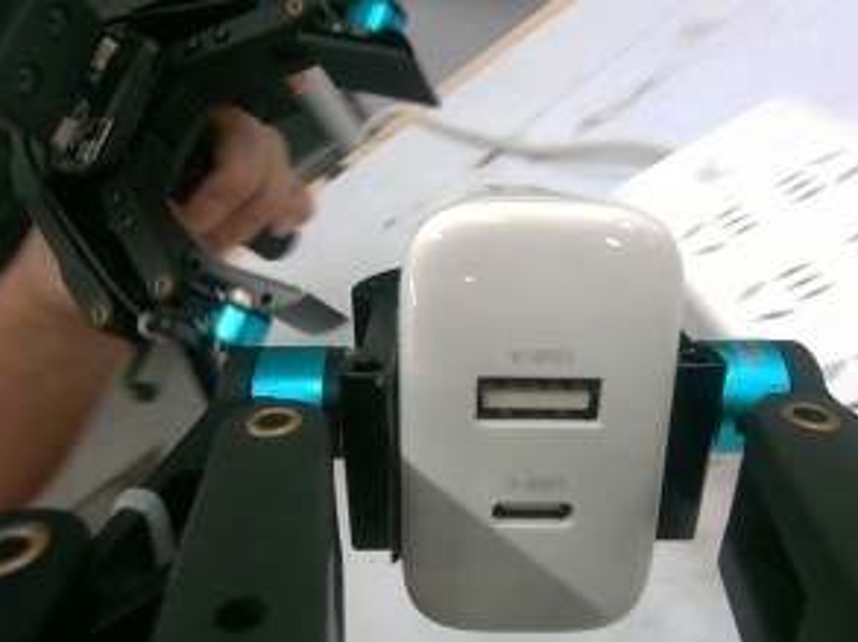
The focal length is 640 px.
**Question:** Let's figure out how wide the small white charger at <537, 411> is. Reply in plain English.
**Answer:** Side to side, the width of the small white charger at <537, 411> is about 3.5 cm.

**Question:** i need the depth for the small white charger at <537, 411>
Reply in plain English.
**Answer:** From the lens, the small white charger at <537, 411> is about 8.4 cm away.

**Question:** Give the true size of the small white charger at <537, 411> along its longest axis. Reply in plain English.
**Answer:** The physical length of the small white charger at <537, 411> comes to roughly 6.0 cm.

